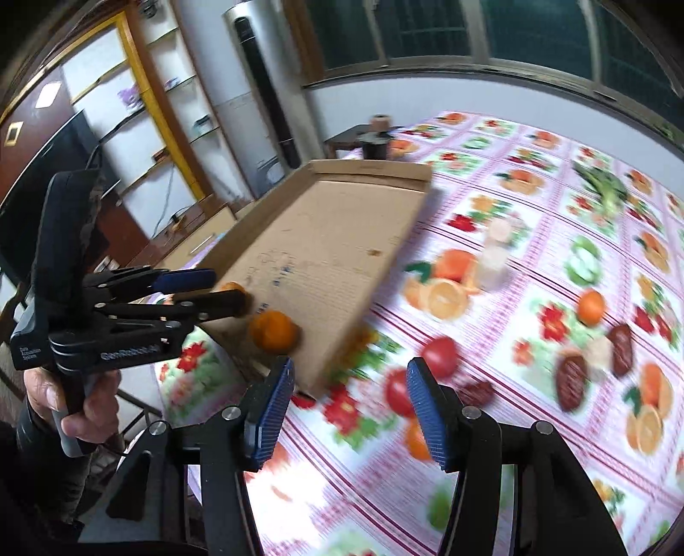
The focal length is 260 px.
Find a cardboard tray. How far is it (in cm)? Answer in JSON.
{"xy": [312, 252], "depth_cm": 29.3}
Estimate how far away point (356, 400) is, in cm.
18.4
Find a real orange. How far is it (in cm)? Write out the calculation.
Position in the image: (274, 332)
Opposite edges: (251, 320), (296, 343)
Span in the image = √((296 - 251)² + (343 - 320)²) = 51 px
Physical span ≈ 4.2 cm
Distance from the camera = focal length · physical span / span in the image = 260 · 4.2 / 51 = 21.4 cm
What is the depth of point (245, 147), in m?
1.810
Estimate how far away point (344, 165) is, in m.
0.364
